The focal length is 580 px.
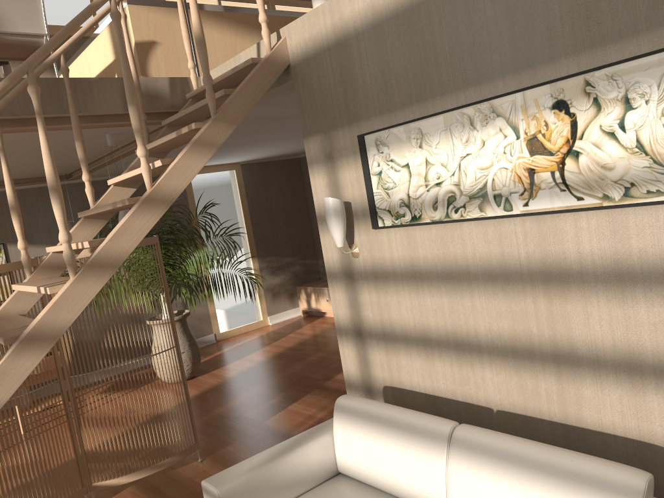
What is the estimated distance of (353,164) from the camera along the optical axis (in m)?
3.04

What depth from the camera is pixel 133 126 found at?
2.74m

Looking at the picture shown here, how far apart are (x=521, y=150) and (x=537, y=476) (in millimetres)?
1192

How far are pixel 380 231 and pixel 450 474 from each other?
123cm

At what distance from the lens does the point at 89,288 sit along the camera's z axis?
8.40ft

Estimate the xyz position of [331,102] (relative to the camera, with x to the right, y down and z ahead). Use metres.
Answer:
(-0.01, -0.78, 3.08)

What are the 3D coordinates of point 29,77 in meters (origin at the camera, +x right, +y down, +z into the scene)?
(-1.29, -0.73, 2.46)

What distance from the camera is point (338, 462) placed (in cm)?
276

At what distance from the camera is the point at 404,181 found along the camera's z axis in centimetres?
275

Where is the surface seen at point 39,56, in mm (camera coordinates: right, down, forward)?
(-1259, -832, 2479)

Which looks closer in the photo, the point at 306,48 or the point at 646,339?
the point at 646,339

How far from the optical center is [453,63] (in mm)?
2431

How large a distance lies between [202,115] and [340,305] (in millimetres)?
1477

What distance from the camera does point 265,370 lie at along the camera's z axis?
6.13m

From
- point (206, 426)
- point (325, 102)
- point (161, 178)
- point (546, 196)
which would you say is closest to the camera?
point (546, 196)

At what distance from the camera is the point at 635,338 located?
6.75 feet

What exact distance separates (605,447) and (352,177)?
5.60 feet

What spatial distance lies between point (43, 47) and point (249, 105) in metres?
1.02

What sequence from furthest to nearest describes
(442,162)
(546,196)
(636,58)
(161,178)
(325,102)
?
(325,102) → (161,178) → (442,162) → (546,196) → (636,58)

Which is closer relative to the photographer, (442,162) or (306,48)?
(442,162)

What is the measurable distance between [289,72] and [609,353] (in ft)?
7.30

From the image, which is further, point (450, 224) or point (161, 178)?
point (161, 178)

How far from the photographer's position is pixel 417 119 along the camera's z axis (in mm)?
2611
